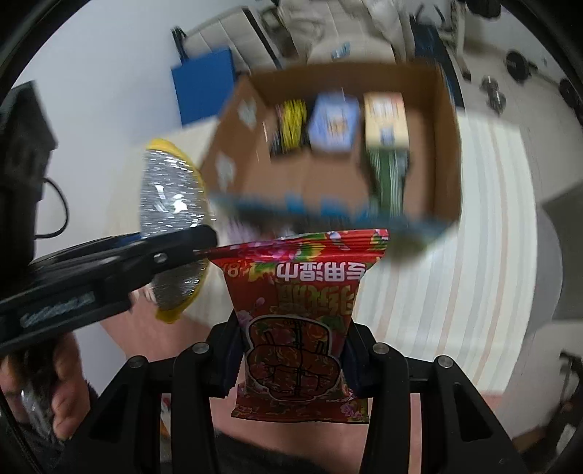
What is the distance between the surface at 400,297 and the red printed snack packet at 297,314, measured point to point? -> I'd say 0.211 metres.
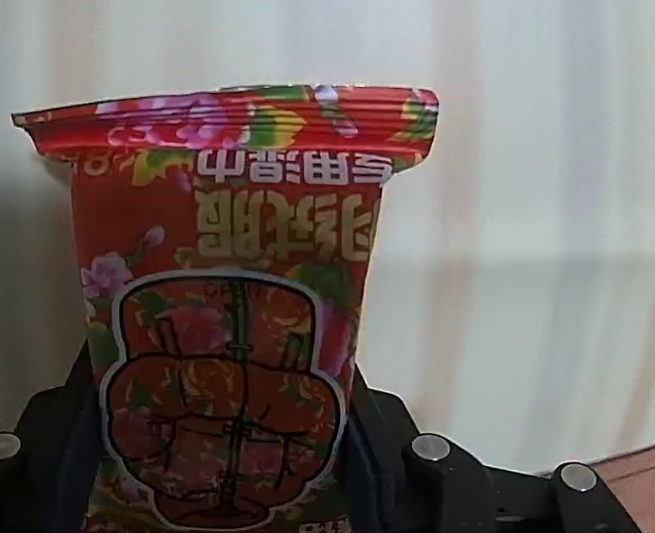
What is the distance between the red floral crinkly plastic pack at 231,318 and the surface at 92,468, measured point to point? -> I'd say 0.040 metres.
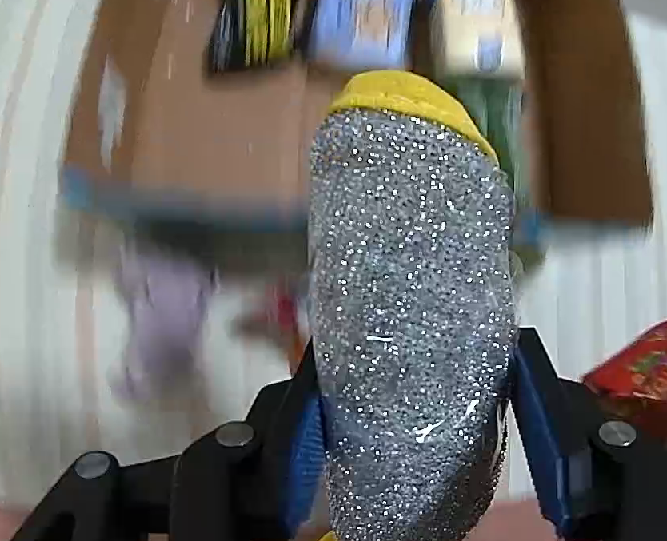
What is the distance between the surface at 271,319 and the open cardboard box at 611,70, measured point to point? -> I'd say 0.275 metres.
